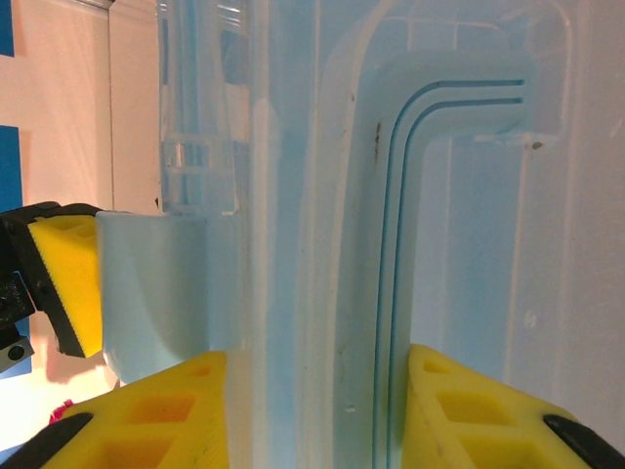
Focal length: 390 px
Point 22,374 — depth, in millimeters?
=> Depth: 648 millimeters.
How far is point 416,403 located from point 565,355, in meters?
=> 0.143 meters or so.
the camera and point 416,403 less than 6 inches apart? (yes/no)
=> yes
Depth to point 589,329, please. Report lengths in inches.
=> Approximately 6.4 inches.
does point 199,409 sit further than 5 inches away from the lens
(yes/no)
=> no
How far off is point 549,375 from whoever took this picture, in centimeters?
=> Approximately 17.5 centimeters.
